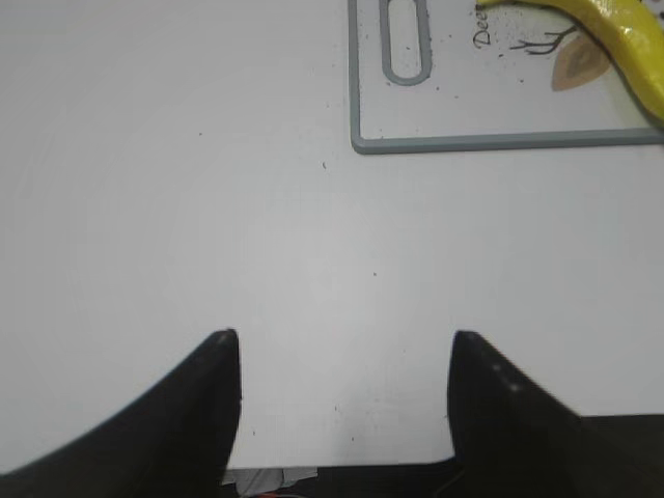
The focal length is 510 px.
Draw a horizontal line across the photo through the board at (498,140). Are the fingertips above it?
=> No
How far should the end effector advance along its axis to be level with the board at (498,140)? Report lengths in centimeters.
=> 28.7 centimeters
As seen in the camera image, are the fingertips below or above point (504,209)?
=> Below
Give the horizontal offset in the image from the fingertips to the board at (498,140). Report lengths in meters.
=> Right by 0.120 meters
